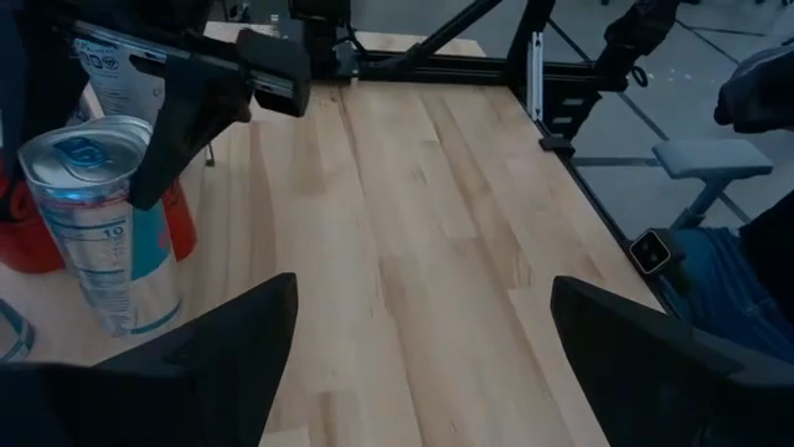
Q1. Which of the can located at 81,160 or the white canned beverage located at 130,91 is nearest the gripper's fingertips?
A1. Looks like the can.

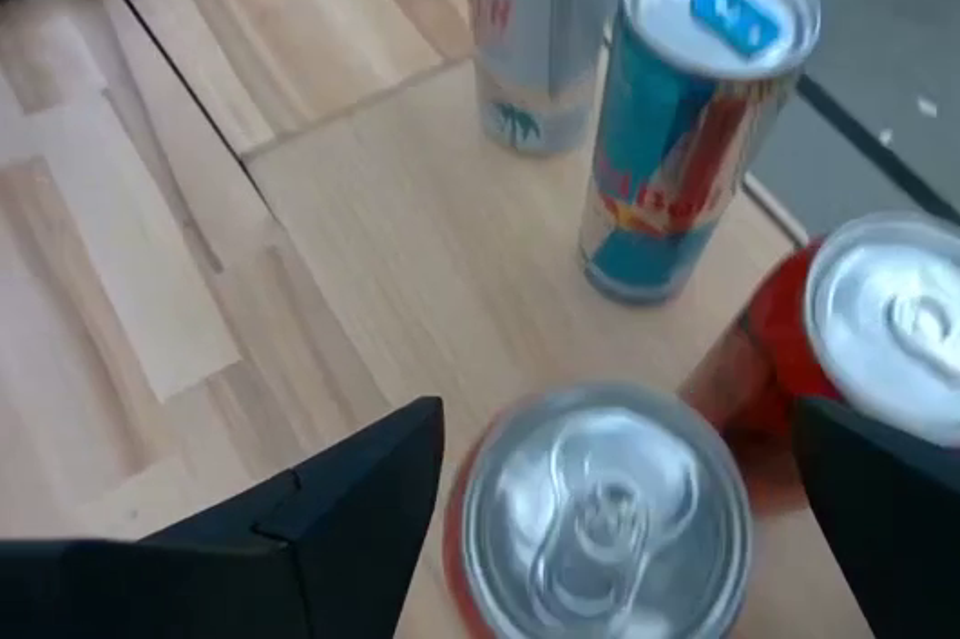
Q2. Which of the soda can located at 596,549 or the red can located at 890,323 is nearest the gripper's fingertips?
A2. Looks like the soda can.

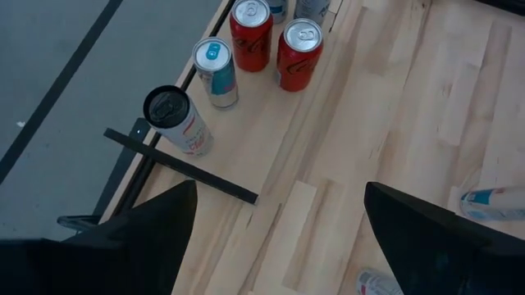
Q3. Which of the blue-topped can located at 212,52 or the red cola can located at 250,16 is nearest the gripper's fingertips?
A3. Looks like the blue-topped can.

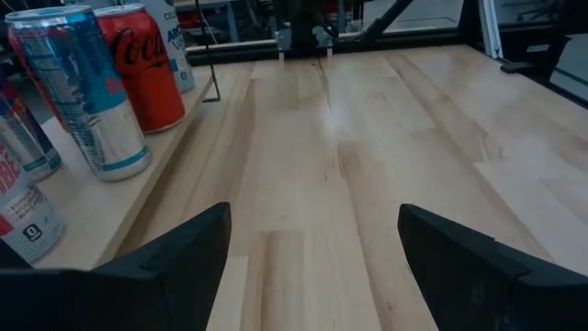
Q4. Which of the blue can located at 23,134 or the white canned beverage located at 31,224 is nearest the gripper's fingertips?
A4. Looks like the white canned beverage.

